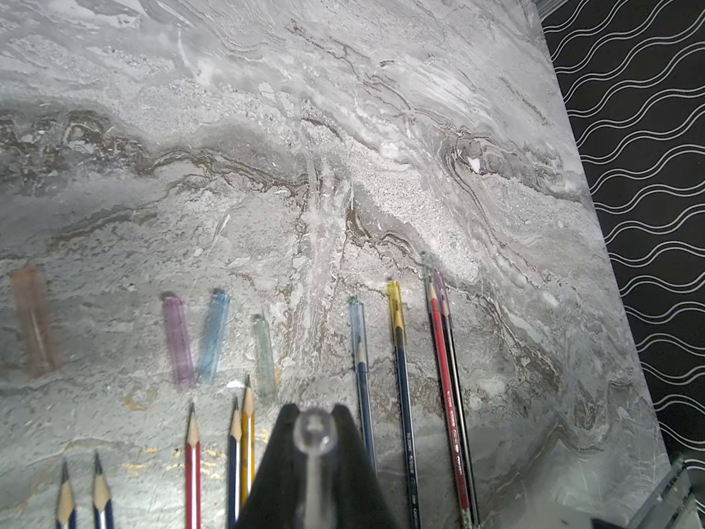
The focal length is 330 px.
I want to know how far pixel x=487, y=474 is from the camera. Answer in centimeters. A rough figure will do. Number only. 30
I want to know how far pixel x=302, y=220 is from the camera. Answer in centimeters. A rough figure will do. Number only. 23
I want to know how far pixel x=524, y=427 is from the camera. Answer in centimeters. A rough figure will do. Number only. 34
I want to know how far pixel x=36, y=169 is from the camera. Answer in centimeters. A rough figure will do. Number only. 14
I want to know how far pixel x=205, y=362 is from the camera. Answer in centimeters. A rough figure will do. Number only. 18
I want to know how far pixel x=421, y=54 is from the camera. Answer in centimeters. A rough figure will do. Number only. 35
